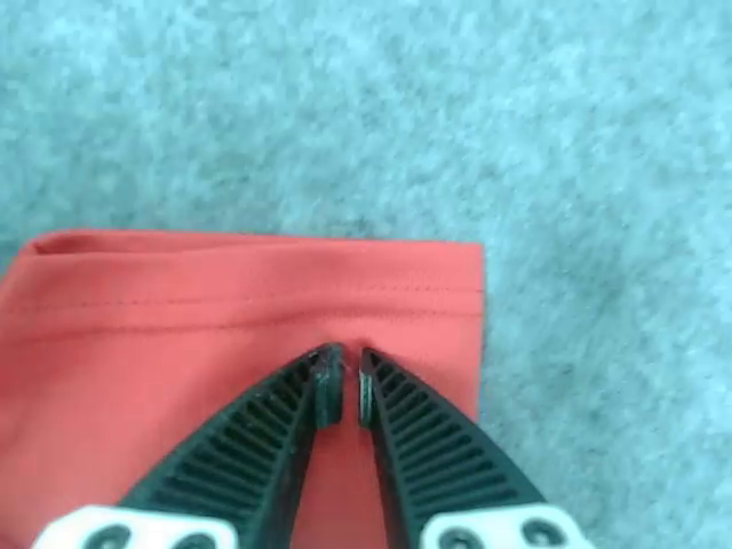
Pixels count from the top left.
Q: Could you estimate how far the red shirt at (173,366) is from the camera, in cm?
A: 11.5 centimetres.
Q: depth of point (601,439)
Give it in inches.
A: 5.4 inches.
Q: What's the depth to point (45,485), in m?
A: 0.111 metres.
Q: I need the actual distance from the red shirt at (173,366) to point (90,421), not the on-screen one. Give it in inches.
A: 0.8 inches.
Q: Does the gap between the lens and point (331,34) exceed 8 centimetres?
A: Yes.
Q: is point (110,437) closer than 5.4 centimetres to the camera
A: No.
